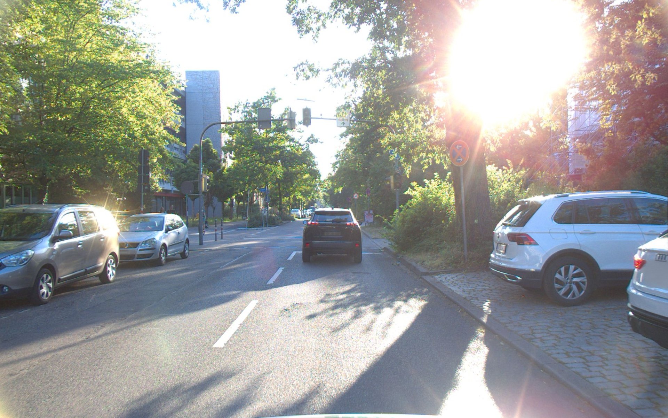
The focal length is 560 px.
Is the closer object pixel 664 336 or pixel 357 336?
pixel 664 336

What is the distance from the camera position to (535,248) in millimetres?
8546

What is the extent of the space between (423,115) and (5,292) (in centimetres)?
1002

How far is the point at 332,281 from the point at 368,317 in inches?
158

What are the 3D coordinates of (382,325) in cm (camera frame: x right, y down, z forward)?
(59, 155, 760)

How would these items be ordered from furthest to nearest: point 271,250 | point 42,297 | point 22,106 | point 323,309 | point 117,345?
point 271,250
point 22,106
point 42,297
point 323,309
point 117,345

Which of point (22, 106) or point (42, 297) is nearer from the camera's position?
point (42, 297)

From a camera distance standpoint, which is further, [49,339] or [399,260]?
[399,260]

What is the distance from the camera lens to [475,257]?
13569 mm

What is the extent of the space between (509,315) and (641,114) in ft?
84.6

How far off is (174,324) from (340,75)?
8.40 m

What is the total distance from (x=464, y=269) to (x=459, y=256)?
458 mm

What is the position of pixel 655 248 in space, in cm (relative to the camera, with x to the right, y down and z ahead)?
(276, 36, 492)

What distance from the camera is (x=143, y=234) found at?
16.4 m

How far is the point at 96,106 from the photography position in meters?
23.2

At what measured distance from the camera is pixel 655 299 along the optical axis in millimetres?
4710

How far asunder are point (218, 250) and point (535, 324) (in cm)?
1707

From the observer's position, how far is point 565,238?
8.51 metres

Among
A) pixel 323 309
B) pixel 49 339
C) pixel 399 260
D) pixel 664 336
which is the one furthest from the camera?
pixel 399 260

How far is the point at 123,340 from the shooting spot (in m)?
6.73

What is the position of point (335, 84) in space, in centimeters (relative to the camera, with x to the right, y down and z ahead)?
(-11, -308, 1498)

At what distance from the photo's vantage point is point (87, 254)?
11196mm

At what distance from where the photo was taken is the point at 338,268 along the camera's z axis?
49.8ft
